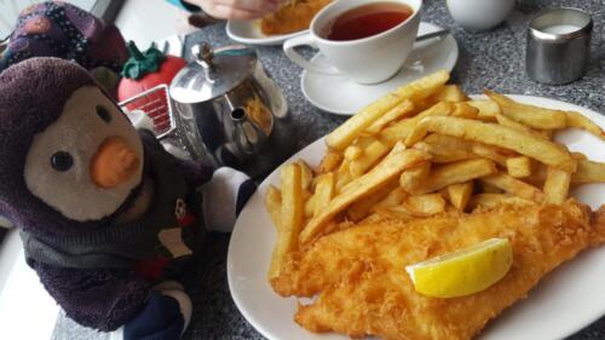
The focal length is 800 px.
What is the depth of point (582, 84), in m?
0.654
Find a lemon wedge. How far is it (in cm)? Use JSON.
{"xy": [464, 270], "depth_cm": 48.4}
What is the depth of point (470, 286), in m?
0.486
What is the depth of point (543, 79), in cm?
66.3
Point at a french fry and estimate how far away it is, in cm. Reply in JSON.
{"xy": [495, 139], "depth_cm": 55.1}
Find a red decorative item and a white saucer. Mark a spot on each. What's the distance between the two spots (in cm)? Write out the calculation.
Red decorative item: pixel (147, 80), depth ≈ 77.3 cm
White saucer: pixel (368, 93), depth ≈ 70.8 cm
Gap in the image plane ≈ 20.9 cm
Depth gap = 77.3 - 70.8 = 6.5 cm
Straight-line distance = sqrt(gap in the image plane^2 + depth gap^2) = sqrt(20.9^2 + 6.5^2) = 21.9 cm
